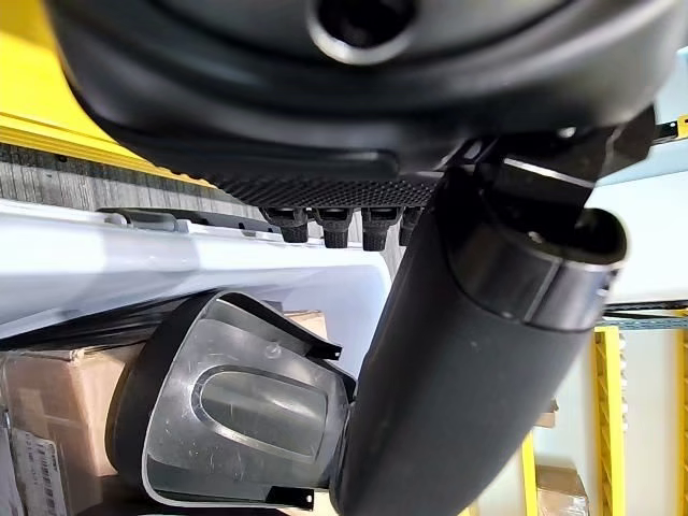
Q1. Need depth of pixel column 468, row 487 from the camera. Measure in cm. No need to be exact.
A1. 8 cm.

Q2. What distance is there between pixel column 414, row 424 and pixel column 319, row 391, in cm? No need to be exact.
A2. 29 cm.

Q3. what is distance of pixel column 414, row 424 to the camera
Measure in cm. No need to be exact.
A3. 7 cm.

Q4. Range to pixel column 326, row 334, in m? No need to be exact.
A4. 0.40 m.

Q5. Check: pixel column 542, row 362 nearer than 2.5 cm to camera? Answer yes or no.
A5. No.

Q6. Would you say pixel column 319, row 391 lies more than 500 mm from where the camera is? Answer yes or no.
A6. No.

